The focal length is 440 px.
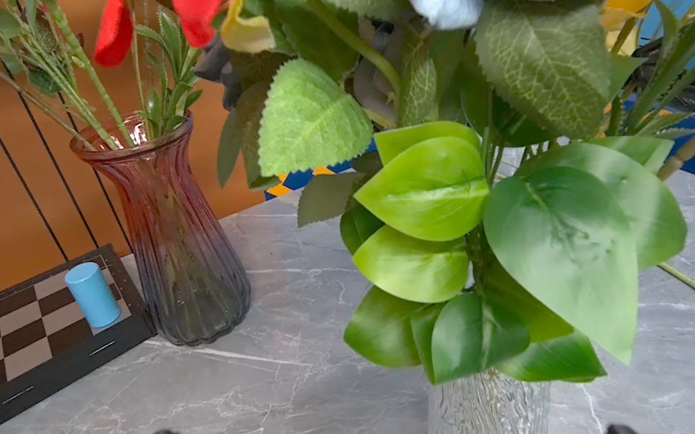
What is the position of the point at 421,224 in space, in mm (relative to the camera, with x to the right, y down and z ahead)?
(25, 2, 145)

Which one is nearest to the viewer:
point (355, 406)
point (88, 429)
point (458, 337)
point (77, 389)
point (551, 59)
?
point (551, 59)

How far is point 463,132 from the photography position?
5.51 inches

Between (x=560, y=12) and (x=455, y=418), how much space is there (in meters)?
0.222

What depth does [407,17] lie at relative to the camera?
13.0 centimetres

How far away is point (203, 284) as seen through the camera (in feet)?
1.524

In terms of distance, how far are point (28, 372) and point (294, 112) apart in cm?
45.2

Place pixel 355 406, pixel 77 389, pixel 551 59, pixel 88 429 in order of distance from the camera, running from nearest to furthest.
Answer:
pixel 551 59
pixel 355 406
pixel 88 429
pixel 77 389

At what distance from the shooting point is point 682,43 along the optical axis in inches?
5.41

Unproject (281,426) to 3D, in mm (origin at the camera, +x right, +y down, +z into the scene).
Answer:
(-54, 170, 394)

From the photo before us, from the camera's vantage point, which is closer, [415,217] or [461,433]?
[415,217]

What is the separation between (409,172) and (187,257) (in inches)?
14.18

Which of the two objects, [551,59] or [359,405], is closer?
[551,59]

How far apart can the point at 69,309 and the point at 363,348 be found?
44.1 cm

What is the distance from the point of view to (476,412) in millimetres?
247

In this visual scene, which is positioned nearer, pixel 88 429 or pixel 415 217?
pixel 415 217

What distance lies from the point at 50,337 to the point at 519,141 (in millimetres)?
503

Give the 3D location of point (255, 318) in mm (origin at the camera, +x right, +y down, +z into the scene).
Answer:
(-99, 105, 505)

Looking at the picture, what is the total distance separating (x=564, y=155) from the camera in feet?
0.490

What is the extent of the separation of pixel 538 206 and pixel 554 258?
0.057ft

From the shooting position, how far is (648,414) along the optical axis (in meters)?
0.339

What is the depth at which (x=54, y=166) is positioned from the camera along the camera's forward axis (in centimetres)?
59.0

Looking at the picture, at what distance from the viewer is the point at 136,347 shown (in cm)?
49.9
